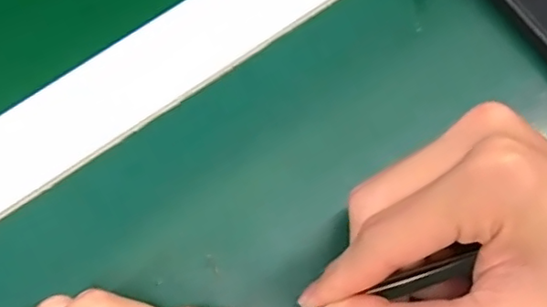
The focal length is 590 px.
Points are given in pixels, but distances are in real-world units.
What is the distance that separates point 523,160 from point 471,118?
0.094 ft

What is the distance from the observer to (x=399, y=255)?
195mm

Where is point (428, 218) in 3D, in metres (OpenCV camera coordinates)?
(0.051, 0.021, 0.188)

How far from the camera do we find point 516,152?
0.175 metres

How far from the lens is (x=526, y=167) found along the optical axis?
0.174m

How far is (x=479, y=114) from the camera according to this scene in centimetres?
19.7

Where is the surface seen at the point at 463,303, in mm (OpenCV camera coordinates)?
(64, 50, 191)

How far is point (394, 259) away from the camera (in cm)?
19.7

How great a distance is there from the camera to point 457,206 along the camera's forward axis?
0.183 metres

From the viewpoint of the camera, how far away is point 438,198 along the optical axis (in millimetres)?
186

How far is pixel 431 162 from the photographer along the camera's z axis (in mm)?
202

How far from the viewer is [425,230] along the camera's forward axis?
0.623ft

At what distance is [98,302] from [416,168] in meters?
0.125

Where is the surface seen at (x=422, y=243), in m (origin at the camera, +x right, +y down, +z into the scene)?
(0.049, 0.030, 0.191)
